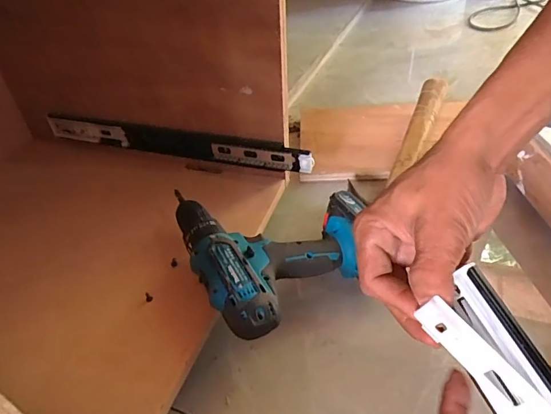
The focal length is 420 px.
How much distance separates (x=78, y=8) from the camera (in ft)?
1.784

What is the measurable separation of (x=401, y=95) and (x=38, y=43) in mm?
649

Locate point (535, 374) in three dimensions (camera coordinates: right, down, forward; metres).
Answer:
(0.138, 0.089, 0.223)

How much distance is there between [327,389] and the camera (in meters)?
0.420

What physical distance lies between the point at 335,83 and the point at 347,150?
0.297 m

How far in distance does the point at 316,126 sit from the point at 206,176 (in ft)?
0.782

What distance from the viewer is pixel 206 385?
42.8 centimetres

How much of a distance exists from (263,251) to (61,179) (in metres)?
0.362

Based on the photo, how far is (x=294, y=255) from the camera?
0.459 metres

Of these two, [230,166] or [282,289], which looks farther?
[230,166]

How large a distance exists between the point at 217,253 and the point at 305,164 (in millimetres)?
192

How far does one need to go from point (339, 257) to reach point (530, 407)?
0.843ft

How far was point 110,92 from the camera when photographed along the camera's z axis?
2.017 ft

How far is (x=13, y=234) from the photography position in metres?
0.552

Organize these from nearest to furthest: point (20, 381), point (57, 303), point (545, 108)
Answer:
point (545, 108)
point (20, 381)
point (57, 303)

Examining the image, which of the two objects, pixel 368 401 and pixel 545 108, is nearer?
pixel 545 108

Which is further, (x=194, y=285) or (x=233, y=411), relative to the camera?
(x=194, y=285)

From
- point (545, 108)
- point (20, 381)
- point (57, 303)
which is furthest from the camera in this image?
point (57, 303)

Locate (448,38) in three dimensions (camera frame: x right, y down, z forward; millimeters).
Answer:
(429, -416, 1042)

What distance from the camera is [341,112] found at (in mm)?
789

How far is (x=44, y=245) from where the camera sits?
21.02 inches

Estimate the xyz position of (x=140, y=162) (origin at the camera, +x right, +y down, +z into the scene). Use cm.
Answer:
(-20.6, -6.8, 64.7)

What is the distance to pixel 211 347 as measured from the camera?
1.497ft
